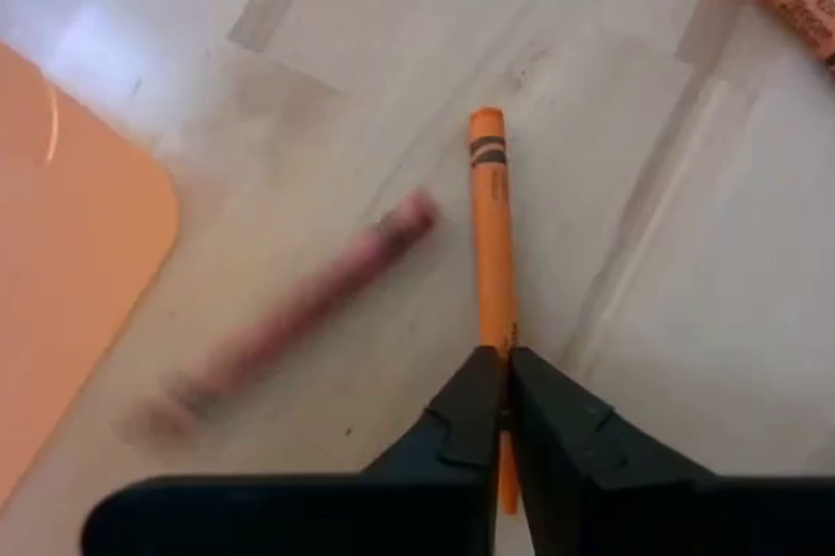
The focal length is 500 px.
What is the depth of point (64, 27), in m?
0.139
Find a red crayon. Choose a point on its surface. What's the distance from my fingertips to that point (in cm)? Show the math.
Where the fingertips would meet: at (505, 370), depth ≈ 11.0 cm
Red crayon: at (232, 368), depth ≈ 12.2 cm
Forward = object depth − fingertip depth = 12.2 − 11.0 = 1.2 cm
Right of the fingertips ≈ -6.5 cm
Down from the fingertips ≈ 0.2 cm
Total distance = √(forward² + right² + down²) = √(1.2² + (-6.5)² + 0.2²) = 6.6 cm
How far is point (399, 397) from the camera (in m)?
0.117
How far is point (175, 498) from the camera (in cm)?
3.4
